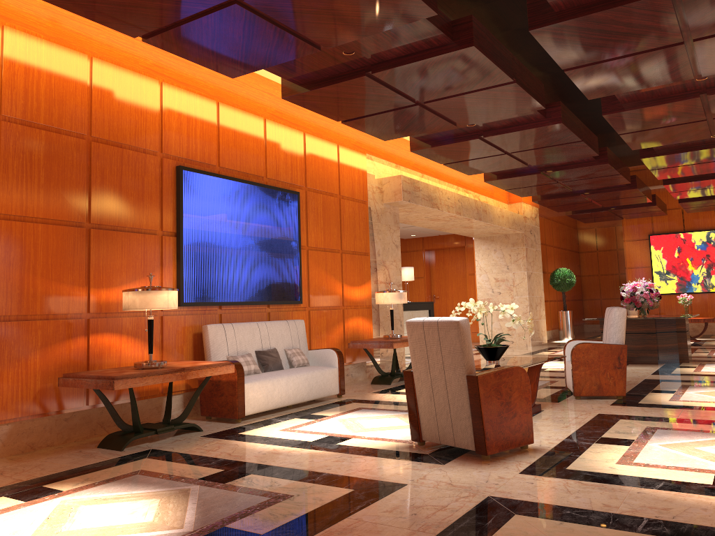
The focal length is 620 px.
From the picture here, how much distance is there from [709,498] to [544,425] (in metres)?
2.09

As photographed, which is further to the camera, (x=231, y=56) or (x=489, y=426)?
(x=231, y=56)

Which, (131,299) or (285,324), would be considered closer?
(131,299)

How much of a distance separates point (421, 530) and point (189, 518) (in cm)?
121

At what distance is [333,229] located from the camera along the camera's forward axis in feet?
28.7

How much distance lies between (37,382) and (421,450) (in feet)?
10.2

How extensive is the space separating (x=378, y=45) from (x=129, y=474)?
3974mm

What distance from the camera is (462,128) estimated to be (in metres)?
8.20

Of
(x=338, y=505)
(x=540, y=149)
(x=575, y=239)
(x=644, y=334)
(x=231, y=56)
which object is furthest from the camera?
(x=575, y=239)

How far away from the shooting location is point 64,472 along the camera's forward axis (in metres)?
4.23

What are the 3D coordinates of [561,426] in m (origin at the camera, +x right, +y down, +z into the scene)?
(1.72, 1.54, 5.22)

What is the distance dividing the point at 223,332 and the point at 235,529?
3.53 metres

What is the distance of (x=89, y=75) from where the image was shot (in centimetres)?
568

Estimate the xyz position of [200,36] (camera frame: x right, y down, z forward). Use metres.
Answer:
(-1.27, -1.67, 5.01)

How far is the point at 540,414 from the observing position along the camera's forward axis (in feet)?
18.9

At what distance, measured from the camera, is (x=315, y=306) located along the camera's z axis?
8235mm

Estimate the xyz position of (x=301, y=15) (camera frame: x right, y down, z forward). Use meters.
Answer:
(-0.42, -1.74, 4.70)

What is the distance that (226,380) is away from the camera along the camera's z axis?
5945mm

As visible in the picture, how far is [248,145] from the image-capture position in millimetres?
7385

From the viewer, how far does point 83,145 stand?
554 cm

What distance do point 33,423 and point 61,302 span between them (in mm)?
995

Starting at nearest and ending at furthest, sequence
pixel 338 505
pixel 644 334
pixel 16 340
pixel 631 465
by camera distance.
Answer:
pixel 338 505, pixel 631 465, pixel 16 340, pixel 644 334
